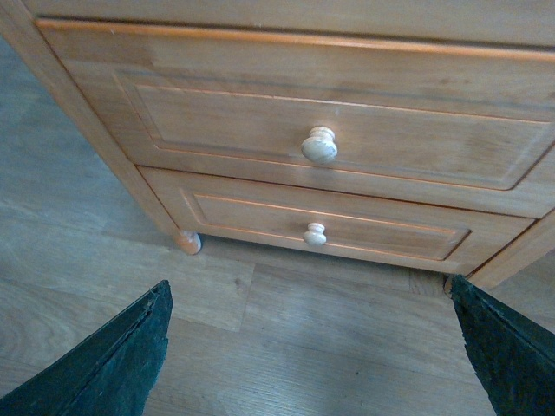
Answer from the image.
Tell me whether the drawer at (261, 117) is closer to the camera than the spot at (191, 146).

yep

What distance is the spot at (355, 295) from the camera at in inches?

20.7 in

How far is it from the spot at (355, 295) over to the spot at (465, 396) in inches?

7.5 in

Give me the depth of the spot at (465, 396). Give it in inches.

17.7 in

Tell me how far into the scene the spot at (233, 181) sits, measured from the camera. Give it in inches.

13.2 in

